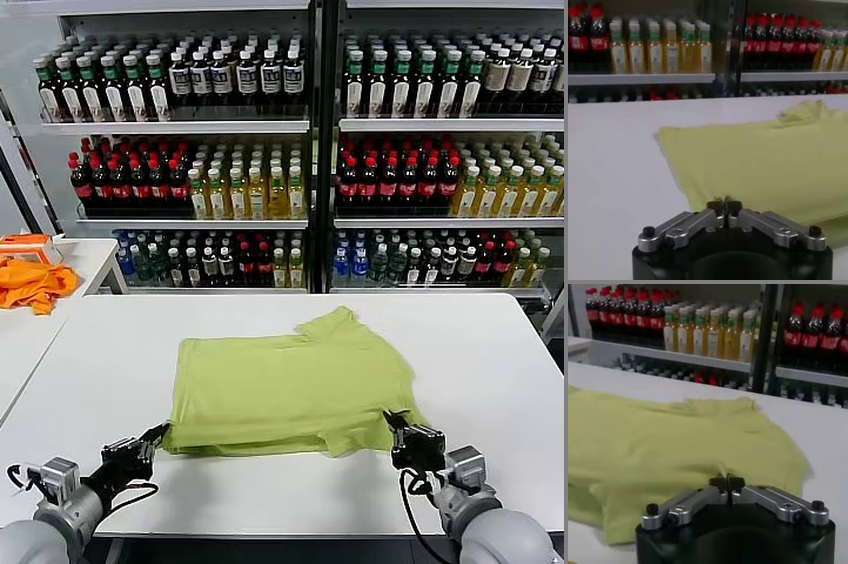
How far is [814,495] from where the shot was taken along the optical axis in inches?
12.67

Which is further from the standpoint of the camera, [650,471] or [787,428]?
[787,428]

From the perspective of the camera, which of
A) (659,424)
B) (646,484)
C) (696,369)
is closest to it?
(646,484)

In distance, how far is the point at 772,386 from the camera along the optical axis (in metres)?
1.043

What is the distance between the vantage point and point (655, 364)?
1451 millimetres

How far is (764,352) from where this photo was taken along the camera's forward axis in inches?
37.77

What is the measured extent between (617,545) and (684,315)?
1.047 metres

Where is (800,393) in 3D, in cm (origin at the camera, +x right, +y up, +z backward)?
(44.6, 14.8, -119.7)

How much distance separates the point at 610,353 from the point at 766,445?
1117 mm

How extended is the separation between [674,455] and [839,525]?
0.238 metres

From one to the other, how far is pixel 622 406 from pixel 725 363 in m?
0.671

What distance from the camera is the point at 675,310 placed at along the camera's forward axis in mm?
1136

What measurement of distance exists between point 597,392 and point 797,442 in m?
0.438

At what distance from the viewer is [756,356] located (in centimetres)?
97.2

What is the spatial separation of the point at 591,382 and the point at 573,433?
0.237m

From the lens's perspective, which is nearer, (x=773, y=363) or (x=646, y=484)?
(x=646, y=484)

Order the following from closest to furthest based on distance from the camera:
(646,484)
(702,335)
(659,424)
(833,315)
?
(646,484), (659,424), (833,315), (702,335)

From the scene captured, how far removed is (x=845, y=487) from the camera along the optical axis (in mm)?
336

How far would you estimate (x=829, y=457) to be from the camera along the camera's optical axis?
1.292ft

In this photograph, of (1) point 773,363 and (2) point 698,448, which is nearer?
(2) point 698,448

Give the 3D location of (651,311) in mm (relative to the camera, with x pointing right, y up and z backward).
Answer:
(-252, 506, -1156)

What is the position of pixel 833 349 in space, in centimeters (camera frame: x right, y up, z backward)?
(48.9, 29.0, -96.2)

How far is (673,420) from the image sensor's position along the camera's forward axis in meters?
0.477
